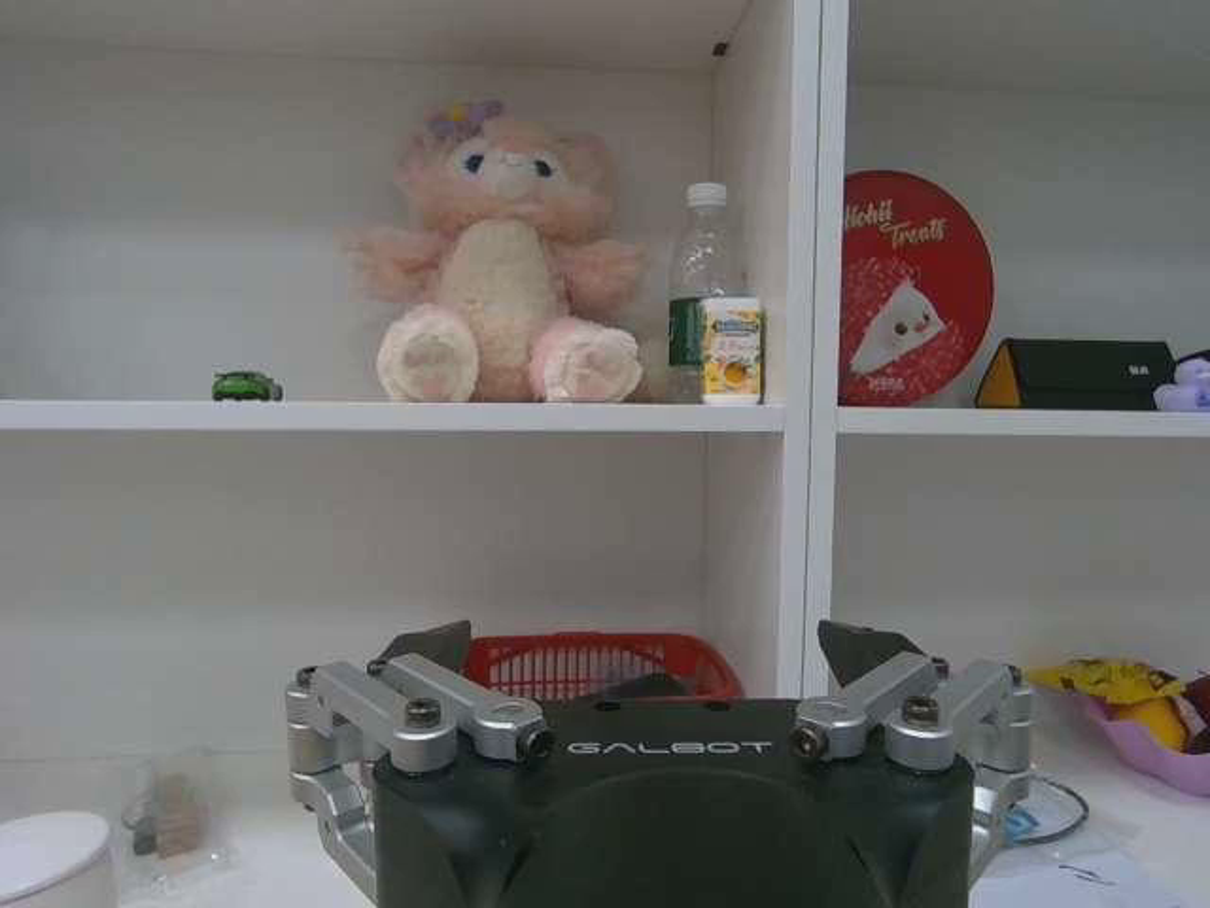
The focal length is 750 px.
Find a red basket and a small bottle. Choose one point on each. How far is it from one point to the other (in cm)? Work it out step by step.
Red basket: pixel (556, 666), depth: about 74.5 cm
Small bottle: pixel (704, 263), depth: about 59.8 cm
Difference in the image plane: about 38.5 cm
Depth difference = 74.5 - 59.8 = 14.7 cm
Total distance = sqrt(difference in the image plane^2 + depth difference^2) = sqrt(38.5^2 + 14.7^2) = 41.2 cm
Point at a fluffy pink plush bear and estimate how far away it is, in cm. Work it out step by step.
Pixel: (511, 273)
Edge pixels: (352, 252), (639, 252)
Size in the image = 639 - 352 = 287 px
Real size: about 23.6 cm
Depth = focal length * real size / size in the image = 750 * 23.6 / 287 = 61.7 cm
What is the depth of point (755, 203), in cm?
58.6
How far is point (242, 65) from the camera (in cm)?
68.1
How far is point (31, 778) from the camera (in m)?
0.677
